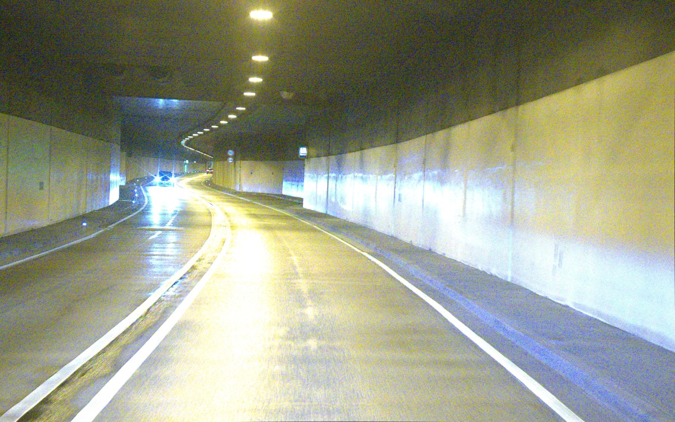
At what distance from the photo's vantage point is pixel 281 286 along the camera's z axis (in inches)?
696

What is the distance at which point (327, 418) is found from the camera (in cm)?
788

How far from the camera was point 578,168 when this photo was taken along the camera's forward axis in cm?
1476

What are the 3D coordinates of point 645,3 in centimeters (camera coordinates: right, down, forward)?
(304, -197, 1177)

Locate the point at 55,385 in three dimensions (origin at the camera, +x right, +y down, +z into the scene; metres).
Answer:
(-2.14, 1.36, 9.20)

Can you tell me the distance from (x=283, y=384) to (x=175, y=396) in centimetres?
83

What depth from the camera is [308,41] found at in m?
29.4

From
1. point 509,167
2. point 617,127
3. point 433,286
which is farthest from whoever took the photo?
point 509,167

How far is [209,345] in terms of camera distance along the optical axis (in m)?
11.4

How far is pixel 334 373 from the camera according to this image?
32.0 ft

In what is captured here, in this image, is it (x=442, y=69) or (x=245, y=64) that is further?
(x=245, y=64)

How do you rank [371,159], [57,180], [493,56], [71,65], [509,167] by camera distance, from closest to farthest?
[509,167]
[493,56]
[57,180]
[71,65]
[371,159]

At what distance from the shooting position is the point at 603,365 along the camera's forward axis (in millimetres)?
9398

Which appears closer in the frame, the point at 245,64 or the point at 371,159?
the point at 245,64

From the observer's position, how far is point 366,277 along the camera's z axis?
19280mm

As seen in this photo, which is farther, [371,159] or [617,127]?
[371,159]

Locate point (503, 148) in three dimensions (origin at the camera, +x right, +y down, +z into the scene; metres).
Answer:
(2.75, -0.95, 19.73)

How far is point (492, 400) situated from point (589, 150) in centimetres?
611

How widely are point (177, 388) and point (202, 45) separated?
22.2 metres

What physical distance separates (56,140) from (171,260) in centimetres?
1067

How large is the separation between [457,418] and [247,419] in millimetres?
1380

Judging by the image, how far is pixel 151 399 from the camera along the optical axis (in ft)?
28.4

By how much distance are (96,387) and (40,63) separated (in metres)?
22.2
